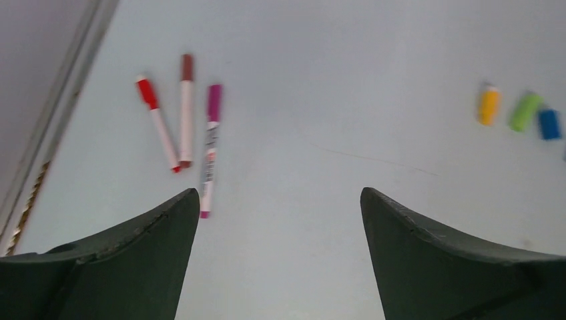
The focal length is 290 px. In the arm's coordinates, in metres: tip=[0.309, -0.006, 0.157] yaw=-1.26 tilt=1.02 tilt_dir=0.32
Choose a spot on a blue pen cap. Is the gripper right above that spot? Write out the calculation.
Blue pen cap: at (548, 120)
Where the gripper would land: (284, 197)
Gap right in the image: about 0.280 m
Gap up in the image: about 0.079 m
Image right, in the arm's axes = (cos(yaw), sin(yaw)) = (cos(-1.26), sin(-1.26)) = (0.306, -0.952)
Image up, in the arm's axes = (-sin(yaw), cos(yaw)) = (0.952, 0.306)
Move = gap right * image right + gap up * image up = 0.280 * (0.306, -0.952) + 0.079 * (0.952, 0.306) = (0.161, -0.242) m
New position = tip + move = (0.309, -0.006) + (0.161, -0.242) = (0.470, -0.248) m
Distance to move = sqrt(0.161^2 + (-0.242)^2) = 0.291 m
Lined up (within 0.02 m)? 0.291 >= 0.02, so no
